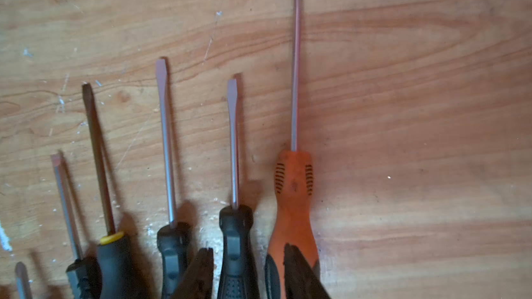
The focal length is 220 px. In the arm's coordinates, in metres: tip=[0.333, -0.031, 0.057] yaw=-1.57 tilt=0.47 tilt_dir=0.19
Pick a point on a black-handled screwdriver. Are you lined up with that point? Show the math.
Black-handled screwdriver: at (234, 232)
Going straight down, the gripper lands at: (256, 221)
Offset right in the picture ≈ -0.011 m
Offset up in the picture ≈ 0.001 m
Picture right, in the arm's axes = (cos(yaw), sin(yaw)) = (cos(-1.57), sin(-1.57)) = (0.001, -1.000)
Picture up, in the arm's axes = (-sin(yaw), cos(yaw)) = (1.000, 0.001)
Move = offset right × picture right + offset up × picture up = -0.011 × (0.001, -1.000) + 0.001 × (1.000, 0.001) = (0.001, 0.011) m
Goal = tip + move = (0.333, -0.031) + (0.001, 0.011) = (0.334, -0.020) m
Length of the move = √(0.001² + 0.011²) = 0.011 m
Lined up (within 0.02 m)? 0.011 < 0.02, so yes
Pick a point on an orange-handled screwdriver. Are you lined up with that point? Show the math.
Orange-handled screwdriver: at (294, 202)
Going straight down, the gripper lands at: (256, 221)
Offset right in the picture ≈ 0.022 m
Offset up in the picture ≈ 0.018 m
Picture right, in the arm's axes = (cos(yaw), sin(yaw)) = (cos(-1.57), sin(-1.57)) = (0.001, -1.000)
Picture up, in the arm's axes = (-sin(yaw), cos(yaw)) = (1.000, 0.001)
Move = offset right × picture right + offset up × picture up = 0.022 × (0.001, -1.000) + 0.018 × (1.000, 0.001) = (0.018, -0.022) m
Goal = tip + move = (0.333, -0.031) + (0.018, -0.022) = (0.351, -0.053) m
Length of the move = √(0.018² + (-0.022)²) = 0.028 m
Lined up (within 0.02 m)? 0.028 ≥ 0.02, so no
